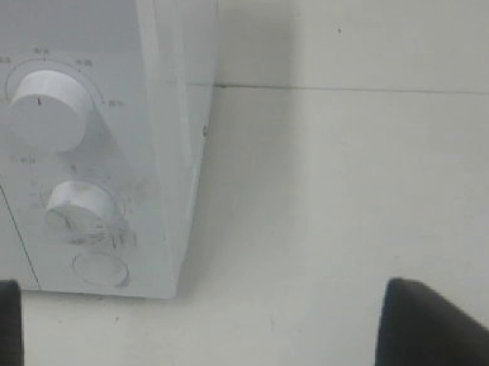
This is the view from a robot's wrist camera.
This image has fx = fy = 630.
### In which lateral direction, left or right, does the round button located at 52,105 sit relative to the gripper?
left

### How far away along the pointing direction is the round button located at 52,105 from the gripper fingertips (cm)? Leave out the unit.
17.9

